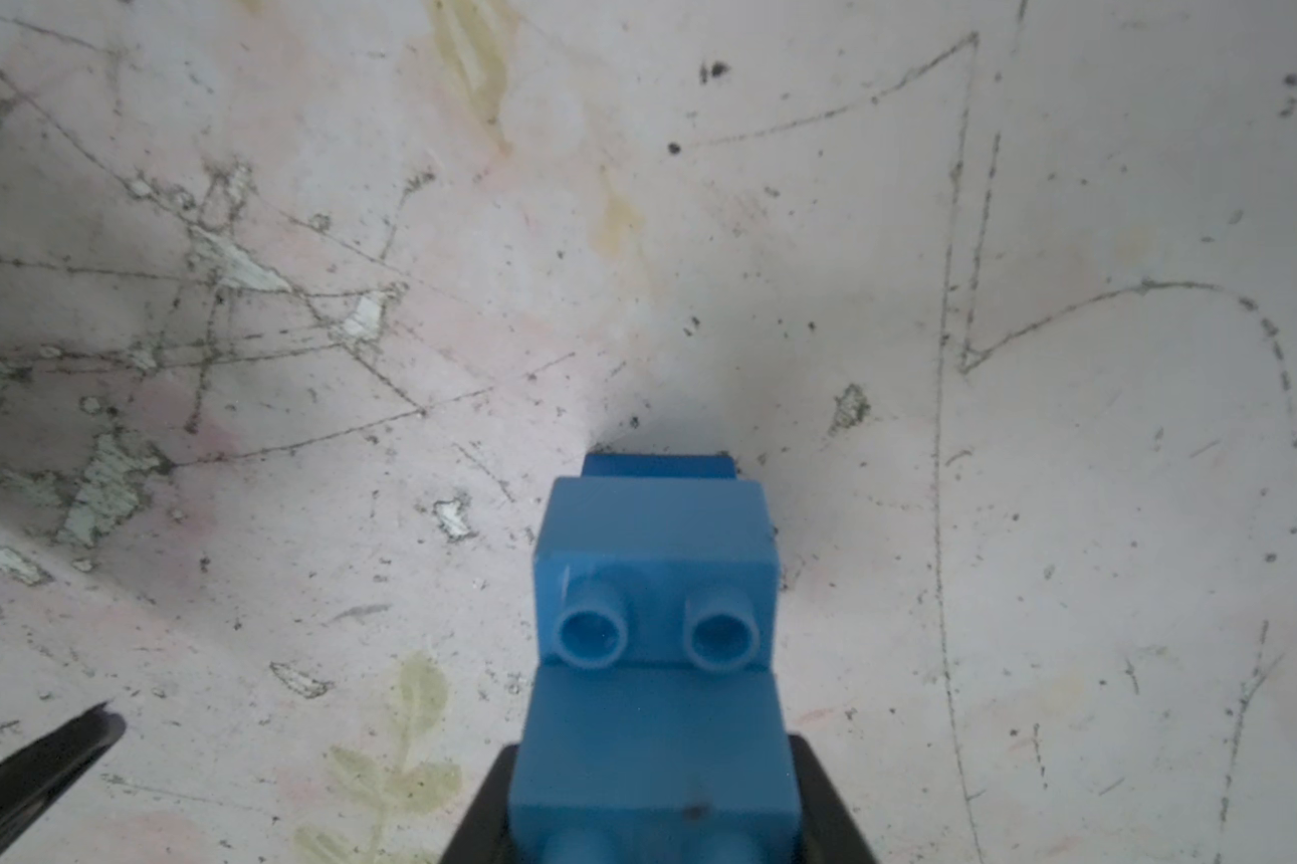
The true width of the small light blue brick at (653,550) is 3 centimetres.
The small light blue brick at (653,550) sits 9 centimetres from the camera.
